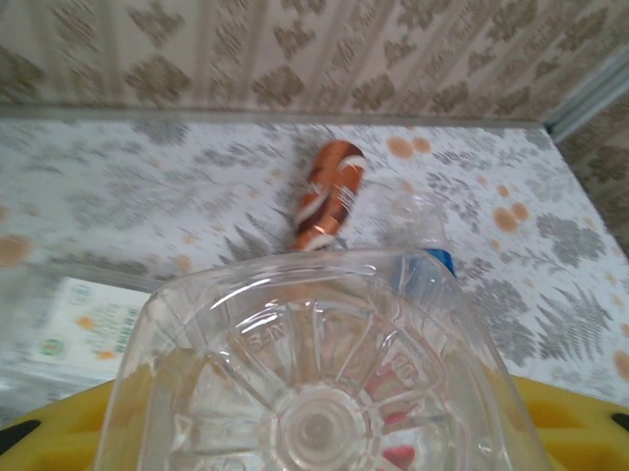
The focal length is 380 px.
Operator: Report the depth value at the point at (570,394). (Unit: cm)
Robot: 7.0 centimeters.
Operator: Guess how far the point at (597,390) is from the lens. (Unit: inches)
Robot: 18.0 inches.
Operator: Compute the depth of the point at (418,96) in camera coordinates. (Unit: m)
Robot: 0.572 meters.
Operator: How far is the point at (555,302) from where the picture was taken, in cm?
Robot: 50.0 centimeters.
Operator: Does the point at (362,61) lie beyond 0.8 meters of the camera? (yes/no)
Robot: No.
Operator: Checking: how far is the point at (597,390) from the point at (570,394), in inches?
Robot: 20.0 inches.
